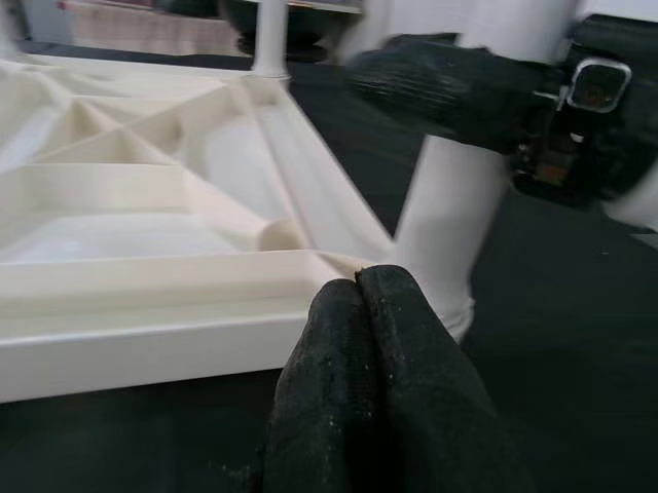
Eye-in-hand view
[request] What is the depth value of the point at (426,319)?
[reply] approx. 7.2 cm
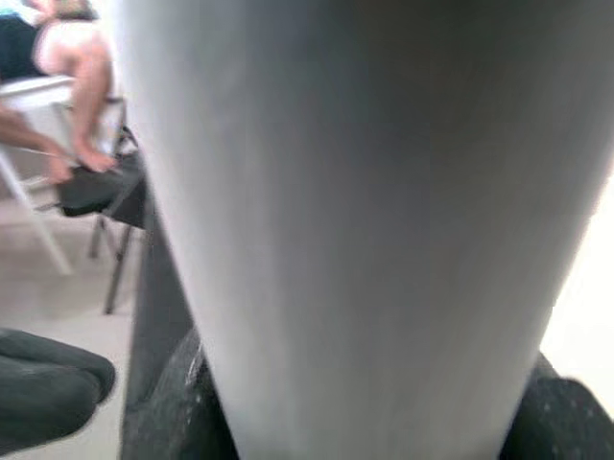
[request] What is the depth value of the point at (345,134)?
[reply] approx. 4.1 cm
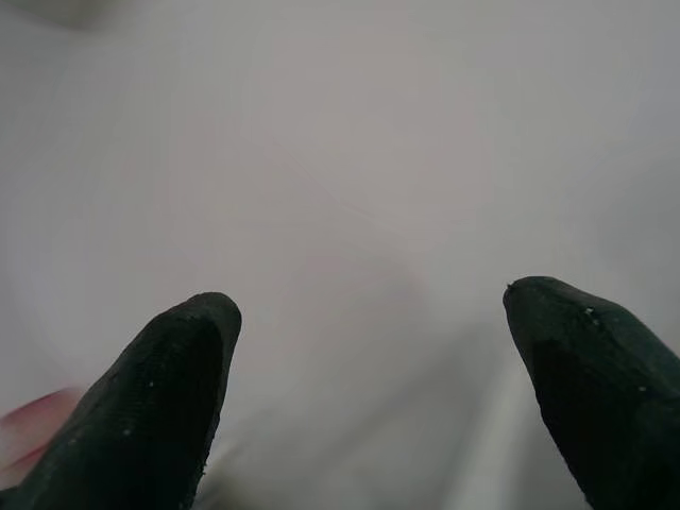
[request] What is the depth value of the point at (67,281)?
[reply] approx. 86.1 cm
